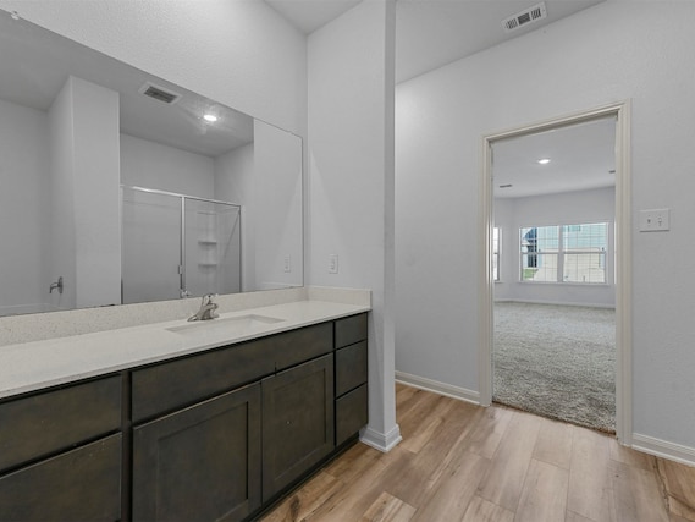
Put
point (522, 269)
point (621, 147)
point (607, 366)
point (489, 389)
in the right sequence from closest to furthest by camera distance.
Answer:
point (621, 147) → point (489, 389) → point (607, 366) → point (522, 269)

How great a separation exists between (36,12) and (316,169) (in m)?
1.39

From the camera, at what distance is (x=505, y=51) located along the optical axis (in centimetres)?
226

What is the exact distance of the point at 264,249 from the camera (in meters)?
2.07

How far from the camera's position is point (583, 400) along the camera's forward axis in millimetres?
2331

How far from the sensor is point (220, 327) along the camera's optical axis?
62.6 inches

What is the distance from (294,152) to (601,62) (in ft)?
6.77

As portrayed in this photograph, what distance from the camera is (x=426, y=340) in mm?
2642

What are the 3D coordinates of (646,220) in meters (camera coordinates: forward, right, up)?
(1.72, 1.77, 0.24)

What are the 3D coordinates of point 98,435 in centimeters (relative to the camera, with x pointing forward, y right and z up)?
(91, -70, -50)

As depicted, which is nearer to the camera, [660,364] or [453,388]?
[660,364]

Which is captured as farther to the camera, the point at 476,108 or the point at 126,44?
the point at 476,108

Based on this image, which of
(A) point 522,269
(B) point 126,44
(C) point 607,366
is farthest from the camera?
(A) point 522,269

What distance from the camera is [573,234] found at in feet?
23.7

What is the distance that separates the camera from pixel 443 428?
2.04 metres

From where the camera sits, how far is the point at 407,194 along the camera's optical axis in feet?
9.09

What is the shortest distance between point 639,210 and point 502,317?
14.9 feet

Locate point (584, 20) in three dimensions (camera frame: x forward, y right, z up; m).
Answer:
(1.93, 1.55, 1.57)

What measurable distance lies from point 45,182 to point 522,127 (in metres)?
2.69

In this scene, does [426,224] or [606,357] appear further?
[606,357]

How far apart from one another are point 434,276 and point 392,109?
4.49ft

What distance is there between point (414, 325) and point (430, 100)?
197cm

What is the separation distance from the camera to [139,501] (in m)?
0.99
